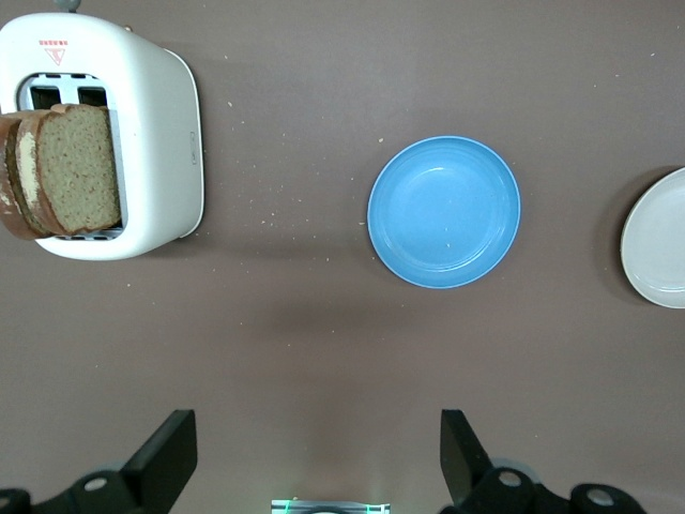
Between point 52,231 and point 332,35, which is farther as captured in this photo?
point 332,35

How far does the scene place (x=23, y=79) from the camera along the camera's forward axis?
0.365 meters

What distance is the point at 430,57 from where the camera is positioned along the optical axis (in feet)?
1.670

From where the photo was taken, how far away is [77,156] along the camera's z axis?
35.0 cm

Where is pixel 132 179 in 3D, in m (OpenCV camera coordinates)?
(-0.201, -0.077, 0.388)

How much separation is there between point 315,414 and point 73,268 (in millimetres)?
409

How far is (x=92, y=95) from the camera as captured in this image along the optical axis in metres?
0.383

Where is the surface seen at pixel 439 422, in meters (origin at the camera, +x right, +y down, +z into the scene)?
(0.145, 0.250, 0.642)

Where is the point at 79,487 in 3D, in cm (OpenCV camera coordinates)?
(-6.6, 5.6, 10.2)

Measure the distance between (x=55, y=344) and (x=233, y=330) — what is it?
0.876ft

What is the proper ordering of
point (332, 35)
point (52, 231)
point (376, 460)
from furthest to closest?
point (376, 460), point (332, 35), point (52, 231)

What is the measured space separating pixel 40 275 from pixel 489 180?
63.1 cm

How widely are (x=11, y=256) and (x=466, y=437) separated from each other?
67.2 cm

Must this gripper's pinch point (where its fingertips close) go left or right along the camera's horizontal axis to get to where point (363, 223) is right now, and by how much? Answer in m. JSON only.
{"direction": "right", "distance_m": 0.034}

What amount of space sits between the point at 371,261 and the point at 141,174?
307 mm

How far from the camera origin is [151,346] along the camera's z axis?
1.992ft

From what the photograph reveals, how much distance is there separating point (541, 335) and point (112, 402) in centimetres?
65.3

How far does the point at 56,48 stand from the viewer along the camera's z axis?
1.172ft

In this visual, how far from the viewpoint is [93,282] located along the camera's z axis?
22.88 inches

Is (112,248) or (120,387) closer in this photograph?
(112,248)

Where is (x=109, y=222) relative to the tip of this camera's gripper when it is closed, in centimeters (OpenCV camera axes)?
(-21.5, -10.0, 22.8)

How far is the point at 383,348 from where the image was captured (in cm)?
61.0

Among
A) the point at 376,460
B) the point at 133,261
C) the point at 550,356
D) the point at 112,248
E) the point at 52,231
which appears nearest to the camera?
the point at 52,231

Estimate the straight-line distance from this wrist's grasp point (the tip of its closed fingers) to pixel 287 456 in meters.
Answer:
0.559

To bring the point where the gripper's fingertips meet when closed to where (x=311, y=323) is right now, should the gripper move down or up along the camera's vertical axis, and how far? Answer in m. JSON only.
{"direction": "down", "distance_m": 0.028}

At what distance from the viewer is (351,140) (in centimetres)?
53.4

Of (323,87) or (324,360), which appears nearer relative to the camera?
(323,87)
